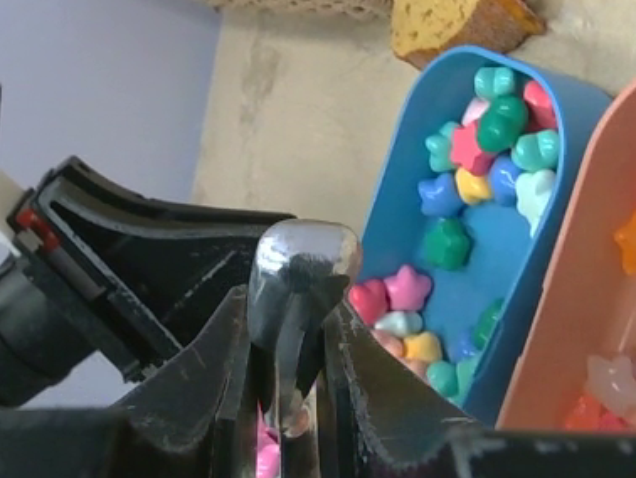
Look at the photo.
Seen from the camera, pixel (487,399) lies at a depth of two hundred forty-eight millimetres.
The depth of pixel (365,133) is four hundred eight millimetres.
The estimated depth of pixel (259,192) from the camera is five hundred fifty-four millimetres.
